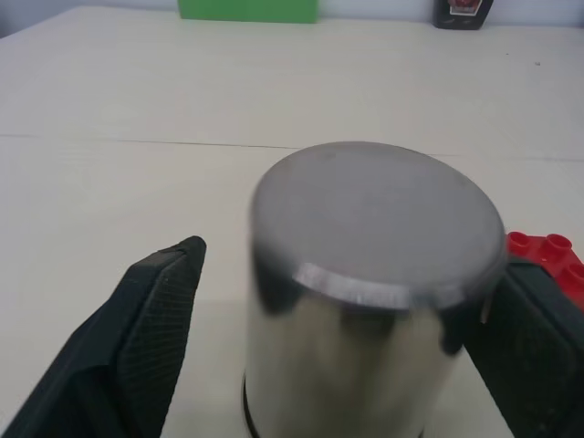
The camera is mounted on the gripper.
### Which lies at the greater depth: pixel (492, 24) or pixel (230, 420)?
pixel (492, 24)

### How distant is pixel (151, 264) from pixel (230, 420)?
around 4cm

### Give the 3D distance separating pixel (492, 24) and pixel (353, 207).
around 60cm

### Guess how far pixel (107, 322) is from the lens.
around 6cm

### What's the z-distance of pixel (151, 264) from the camera?
around 7cm

### What is the distance between the camera and pixel (353, 207)?
around 7cm

### distance camera pixel (328, 247)
around 6cm

